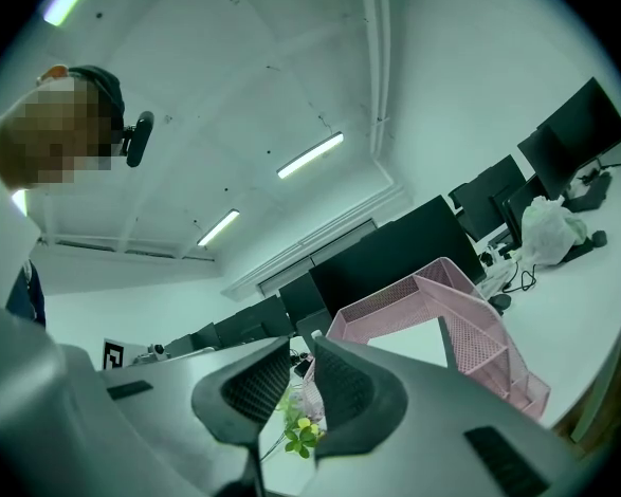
**Question:** Out of the surface at [194, 318] and the organizer near [434, 293], which one is the farther away?
**Answer:** Of the surface at [194, 318] and the organizer near [434, 293], the camera is farther from the surface at [194, 318].

**Question:** State how much farther from the camera the surface at [249, 200] is than the surface at [450, 239]. Measure in metres. Round it.
**Answer:** Behind the surface at [450, 239], at a greater camera distance, sits the surface at [249, 200], by 2.7 metres.

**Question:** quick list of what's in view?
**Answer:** A pink mesh organizer, several black monitors, a white plastic bag, a small green plant, a person wearing a cap, ceiling lights and the gripper fingers.

**Question:** need distance the surface at [194, 318] to the organizer near [434, 293]
Measure in metres. Round it.
**Answer:** The surface at [194, 318] and the organizer near [434, 293] are 3.8 metres apart.

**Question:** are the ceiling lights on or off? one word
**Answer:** On

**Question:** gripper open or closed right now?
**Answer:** The gripper is nearly closed, with only a small gap between its fingers.

